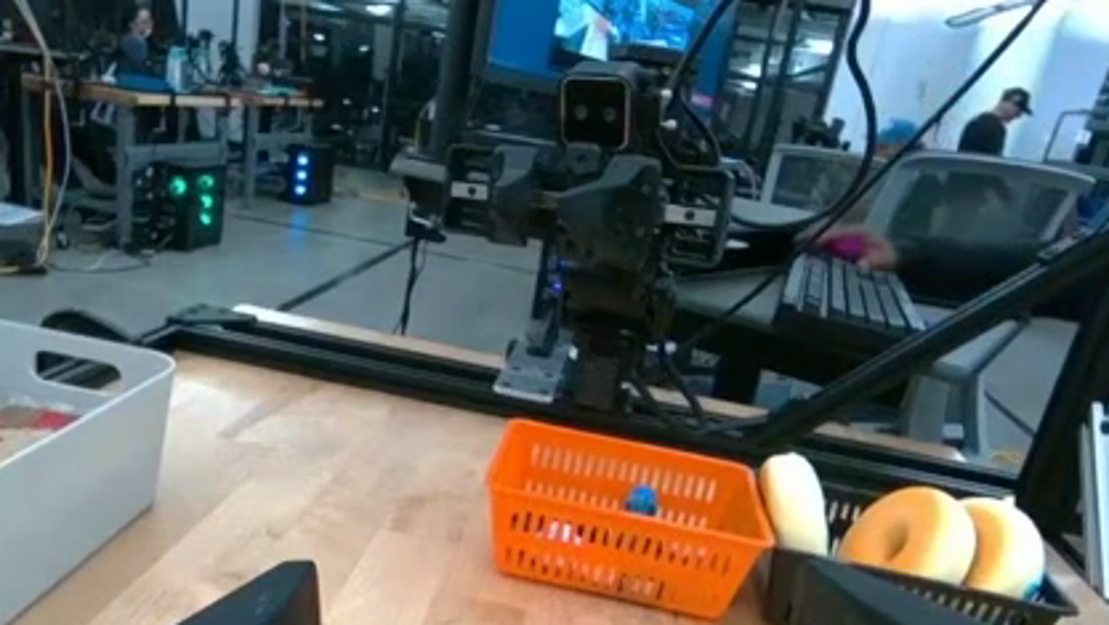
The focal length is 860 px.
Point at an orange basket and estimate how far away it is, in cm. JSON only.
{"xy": [671, 562], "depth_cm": 45.4}
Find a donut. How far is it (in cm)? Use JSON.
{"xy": [913, 535], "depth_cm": 47.1}
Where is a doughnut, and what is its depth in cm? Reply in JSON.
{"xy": [791, 485], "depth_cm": 46.8}
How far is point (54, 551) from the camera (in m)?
0.397
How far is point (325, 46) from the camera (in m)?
4.873
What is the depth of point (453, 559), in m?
0.491
